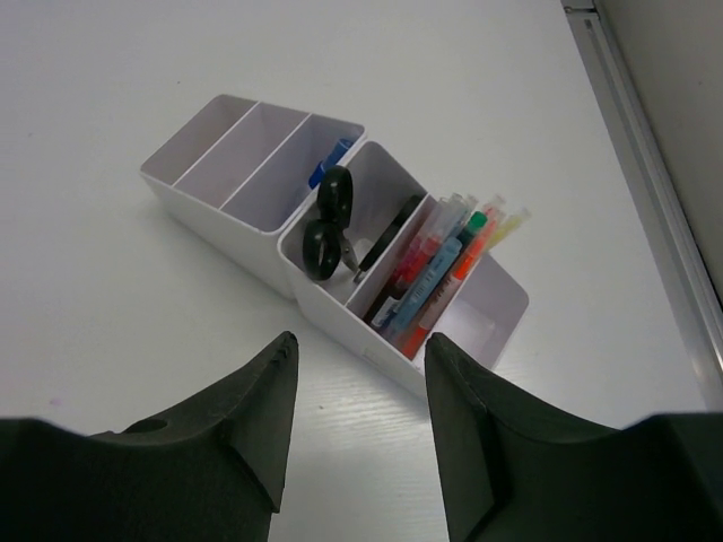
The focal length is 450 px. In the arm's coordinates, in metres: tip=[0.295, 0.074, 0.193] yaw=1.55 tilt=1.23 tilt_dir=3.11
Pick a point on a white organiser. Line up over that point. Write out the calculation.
White organiser: at (232, 172)
Spot straight below the gripper: (354, 407)
Offset right in the image ≈ -0.094 m
Offset up in the image ≈ 0.167 m
Image right, in the arm's axes = (cos(yaw), sin(yaw)) = (cos(1.55), sin(1.55)) = (0.021, 1.000)
Image up, in the arm's axes = (-sin(yaw), cos(yaw)) = (-1.000, 0.021)
Move = offset right × image right + offset up × image up = -0.094 × (0.021, 1.000) + 0.167 × (-1.000, 0.021) = (-0.169, -0.090) m
Goal = tip + move = (0.295, 0.074) + (-0.169, -0.090) = (0.126, -0.016) m
Distance to move = √((-0.169)² + (-0.090)²) = 0.191 m
Lined up already (within 0.02 m)? 0.191 ≥ 0.02, so no
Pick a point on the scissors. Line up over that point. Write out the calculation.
Scissors: at (328, 247)
Spot straight below the gripper: (354, 407)
Offset right in the image ≈ -0.016 m
Offset up in the image ≈ 0.073 m
Image right, in the arm's axes = (cos(yaw), sin(yaw)) = (cos(1.55), sin(1.55)) = (0.021, 1.000)
Image up, in the arm's axes = (-sin(yaw), cos(yaw)) = (-1.000, 0.021)
Move = offset right × image right + offset up × image up = -0.016 × (0.021, 1.000) + 0.073 × (-1.000, 0.021) = (-0.073, -0.014) m
Goal = tip + move = (0.295, 0.074) + (-0.073, -0.014) = (0.222, 0.060) m
Distance to move = √((-0.073)² + (-0.014)²) = 0.074 m
Lined up already (within 0.02 m)? 0.074 ≥ 0.02, so no
